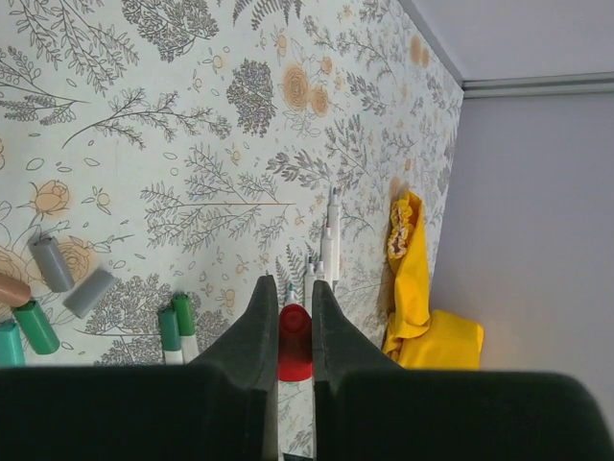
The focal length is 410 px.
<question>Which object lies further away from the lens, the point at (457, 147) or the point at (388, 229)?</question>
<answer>The point at (457, 147).</answer>
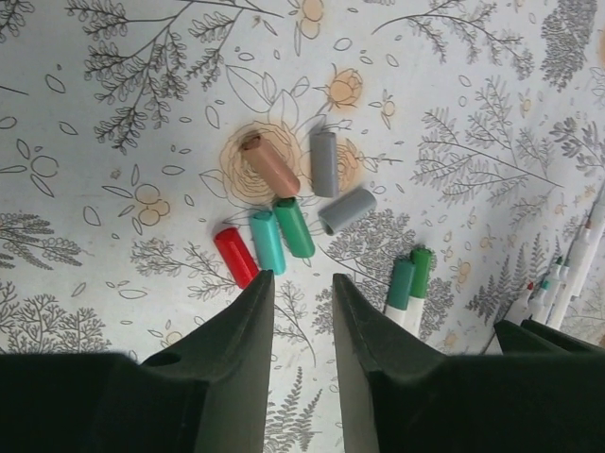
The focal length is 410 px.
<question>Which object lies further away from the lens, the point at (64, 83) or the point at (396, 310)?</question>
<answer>The point at (396, 310).</answer>
